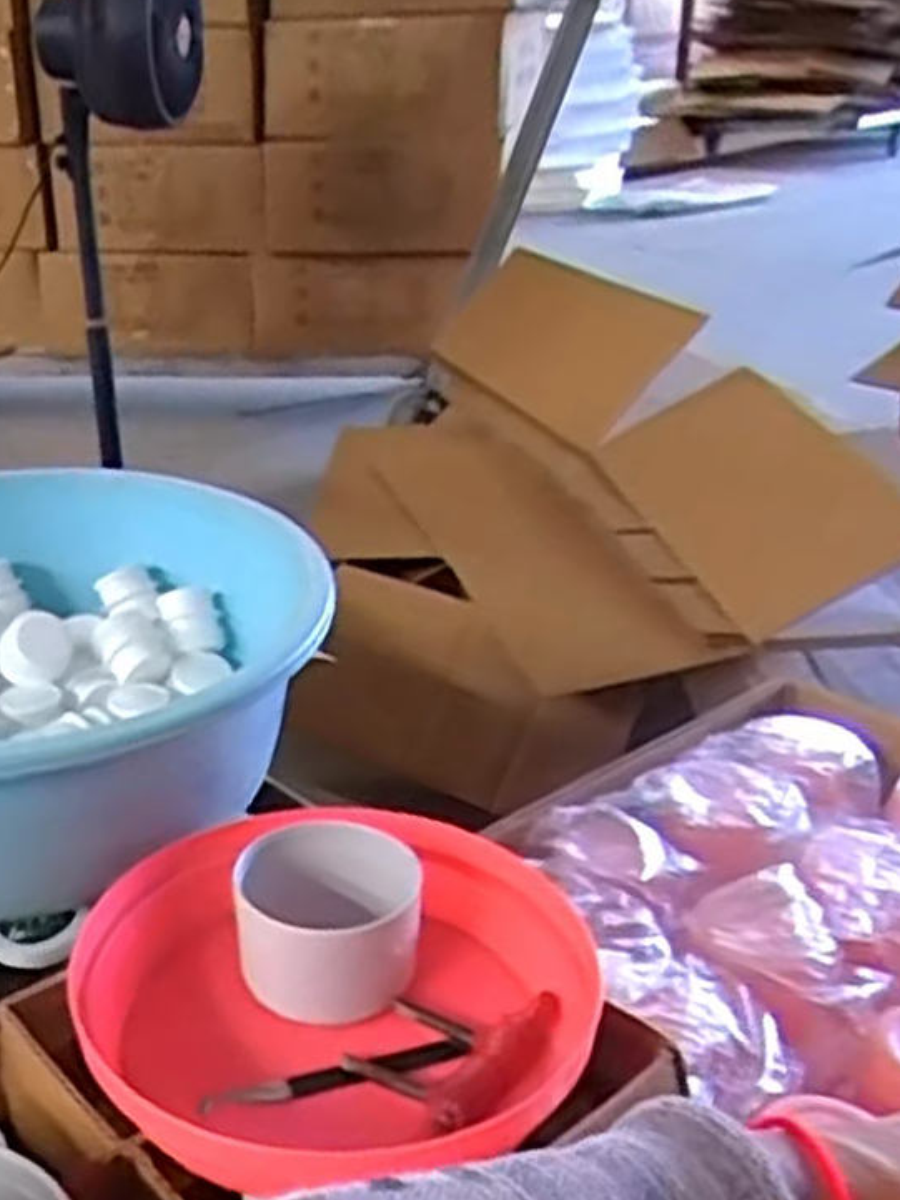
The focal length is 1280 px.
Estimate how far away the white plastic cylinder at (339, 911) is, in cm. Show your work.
Edges: (327, 819), (327, 1027)
Actual span ≈ 10.2 cm
Apparent span = 1027 - 819 = 208 px
Distance = focal length * actual span / apparent span = 1280 * 10.2 / 208 = 62.8 cm
